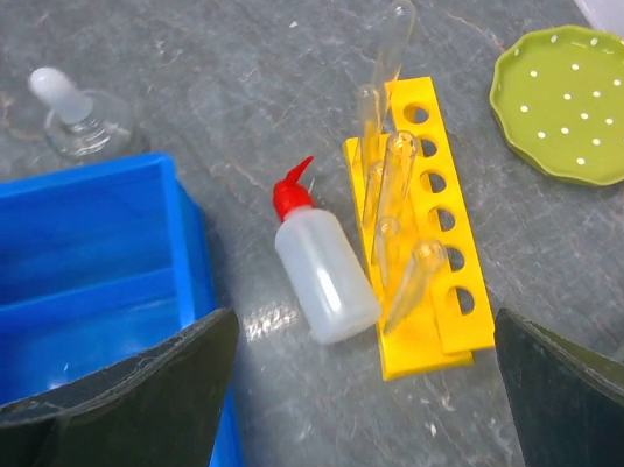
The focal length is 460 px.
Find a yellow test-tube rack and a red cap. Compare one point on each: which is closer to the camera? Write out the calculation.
Yellow test-tube rack: pixel (439, 334), depth: about 31.5 cm
Red cap: pixel (288, 195), depth: about 39.6 cm
Depths: 31.5 < 39.6
Closer: yellow test-tube rack
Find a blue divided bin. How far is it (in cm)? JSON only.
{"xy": [105, 261], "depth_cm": 41.2}
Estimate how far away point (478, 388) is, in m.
0.391
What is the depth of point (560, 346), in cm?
10.8
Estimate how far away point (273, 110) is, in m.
0.476
